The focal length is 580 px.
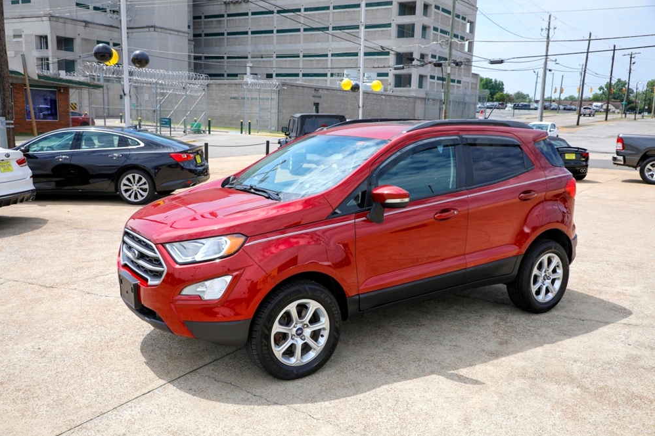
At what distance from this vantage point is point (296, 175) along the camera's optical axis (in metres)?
4.66

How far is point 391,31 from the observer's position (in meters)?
75.7

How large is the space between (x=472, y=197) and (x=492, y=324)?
3.95 ft

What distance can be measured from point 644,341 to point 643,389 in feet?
3.21

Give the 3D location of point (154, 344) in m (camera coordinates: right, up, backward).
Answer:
(-1.38, -1.01, -4.63)

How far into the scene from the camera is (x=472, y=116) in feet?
254

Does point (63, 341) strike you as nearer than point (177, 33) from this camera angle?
Yes

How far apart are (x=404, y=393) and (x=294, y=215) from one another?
140 centimetres

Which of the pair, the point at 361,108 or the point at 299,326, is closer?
the point at 299,326

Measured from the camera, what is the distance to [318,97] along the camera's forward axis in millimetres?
52544

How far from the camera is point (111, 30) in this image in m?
72.4

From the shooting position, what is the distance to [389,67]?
69766 mm

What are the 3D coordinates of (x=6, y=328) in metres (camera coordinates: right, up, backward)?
(-2.67, -0.92, -4.84)

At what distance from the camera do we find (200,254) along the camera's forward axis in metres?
3.76

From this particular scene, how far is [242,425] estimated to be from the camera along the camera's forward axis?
345 centimetres

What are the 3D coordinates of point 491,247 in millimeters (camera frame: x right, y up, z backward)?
(1411, -258, -5003)

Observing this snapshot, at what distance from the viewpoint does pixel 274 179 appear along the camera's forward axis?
477 centimetres

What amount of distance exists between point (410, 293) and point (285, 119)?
147ft

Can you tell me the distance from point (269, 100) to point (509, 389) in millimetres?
43821

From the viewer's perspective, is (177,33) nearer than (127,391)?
No

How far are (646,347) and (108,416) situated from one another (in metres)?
4.13

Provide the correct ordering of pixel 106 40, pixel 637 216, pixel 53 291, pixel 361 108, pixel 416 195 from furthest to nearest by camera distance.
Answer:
pixel 106 40 → pixel 361 108 → pixel 637 216 → pixel 53 291 → pixel 416 195

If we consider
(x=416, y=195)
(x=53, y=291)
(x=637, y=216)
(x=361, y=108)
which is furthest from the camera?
(x=361, y=108)
